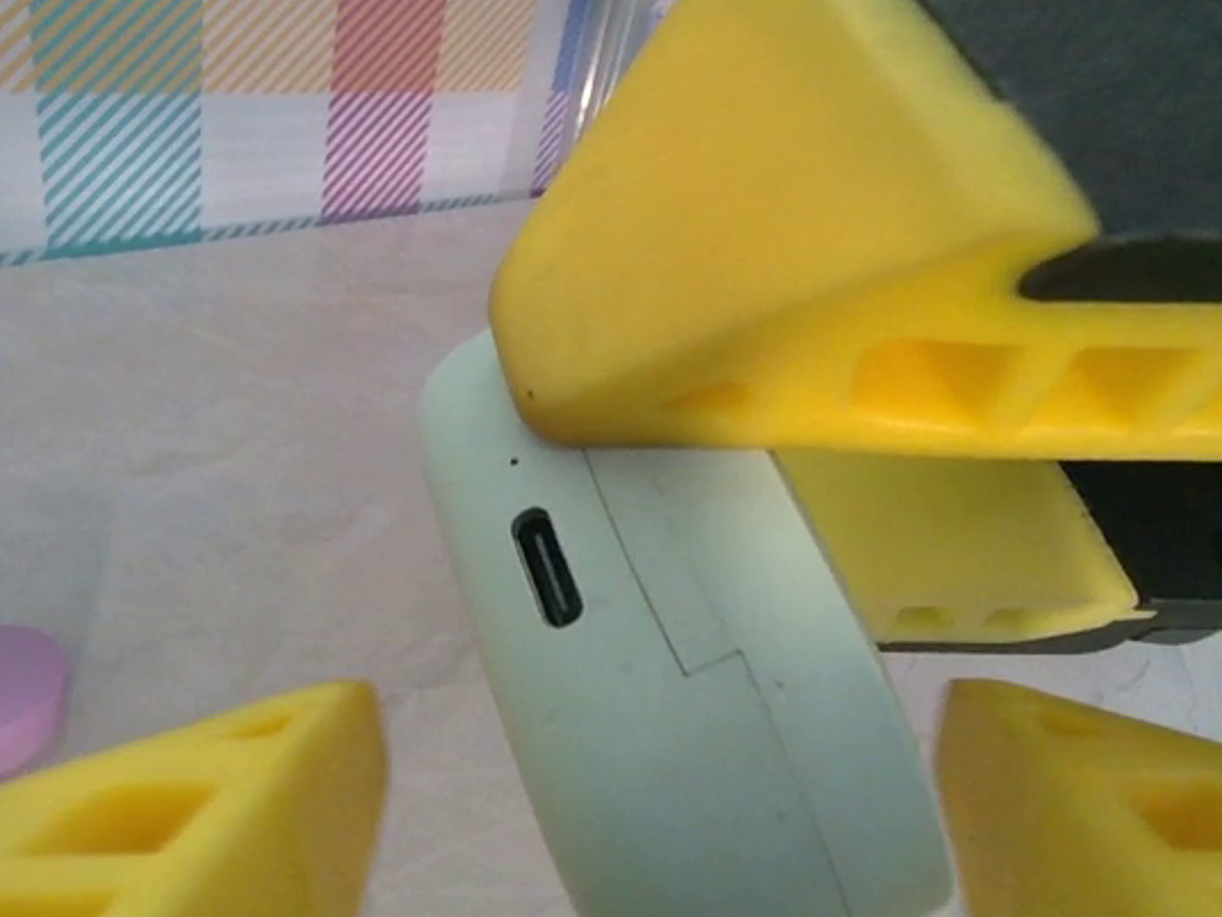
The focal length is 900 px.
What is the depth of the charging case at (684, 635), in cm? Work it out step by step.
Actual size ≈ 2.7 cm
Opposite edges: (500, 704), (835, 579)
Size in pixels = √((835 - 500)² + (704 - 579)²) = 358 px
Distance from the camera = focal length · actual size / size in pixels = 900 · 2.7 / 358 = 6.8 cm
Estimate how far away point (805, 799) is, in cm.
6.3
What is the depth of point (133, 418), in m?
0.39
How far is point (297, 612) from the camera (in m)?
0.33
